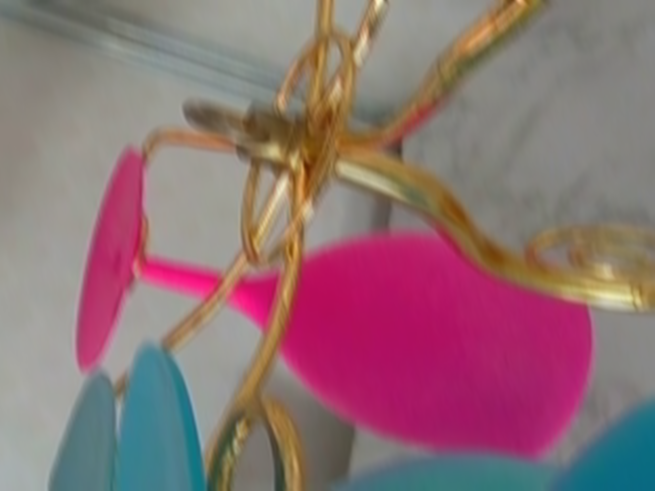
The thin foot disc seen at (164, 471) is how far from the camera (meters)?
0.106 m

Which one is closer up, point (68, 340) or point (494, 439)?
point (494, 439)

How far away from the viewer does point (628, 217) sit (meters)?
0.575 m

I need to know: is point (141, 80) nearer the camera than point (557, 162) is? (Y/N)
N

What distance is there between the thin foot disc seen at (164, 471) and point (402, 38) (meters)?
0.755 m

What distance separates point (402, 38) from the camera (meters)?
0.821 m

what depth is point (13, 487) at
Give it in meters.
0.737 m

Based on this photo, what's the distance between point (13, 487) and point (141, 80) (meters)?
0.441 m

